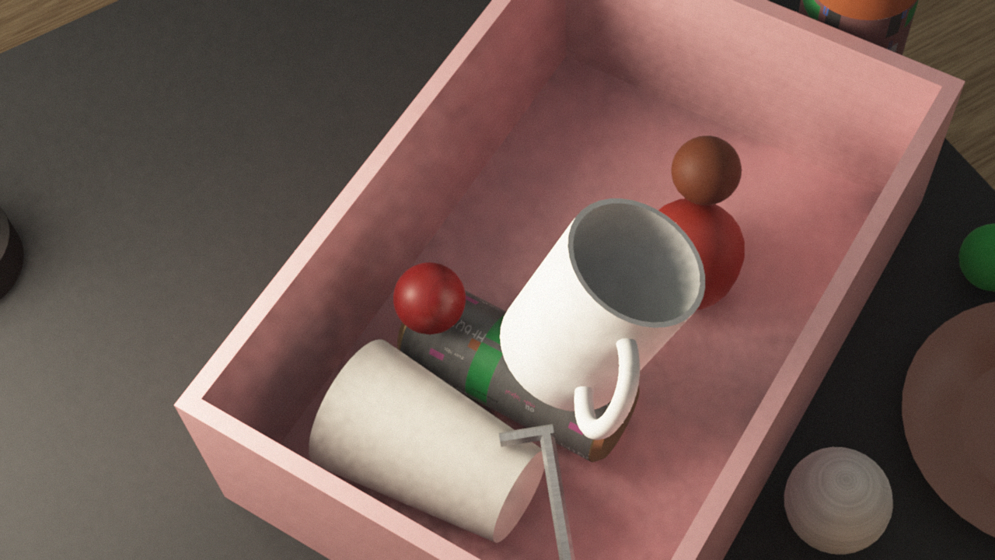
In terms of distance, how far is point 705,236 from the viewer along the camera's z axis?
82.0 centimetres

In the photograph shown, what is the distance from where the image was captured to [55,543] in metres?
0.82

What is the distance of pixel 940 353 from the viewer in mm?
835

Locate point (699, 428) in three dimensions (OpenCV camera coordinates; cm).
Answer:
(11.6, 8.5, 83.0)

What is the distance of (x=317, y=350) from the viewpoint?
2.709 feet

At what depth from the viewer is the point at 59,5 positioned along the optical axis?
1.83m

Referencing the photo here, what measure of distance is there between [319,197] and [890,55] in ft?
1.18

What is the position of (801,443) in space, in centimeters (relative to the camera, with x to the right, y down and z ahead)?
(17.3, 9.3, 82.6)

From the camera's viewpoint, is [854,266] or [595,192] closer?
[854,266]

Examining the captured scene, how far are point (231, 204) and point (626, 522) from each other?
328mm

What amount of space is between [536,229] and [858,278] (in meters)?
0.22

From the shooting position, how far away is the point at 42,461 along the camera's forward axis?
0.84m

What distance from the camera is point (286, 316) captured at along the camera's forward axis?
0.77m

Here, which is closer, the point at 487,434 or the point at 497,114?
the point at 487,434

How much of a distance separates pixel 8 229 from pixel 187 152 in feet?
0.42

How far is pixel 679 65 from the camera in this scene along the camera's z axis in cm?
91.4
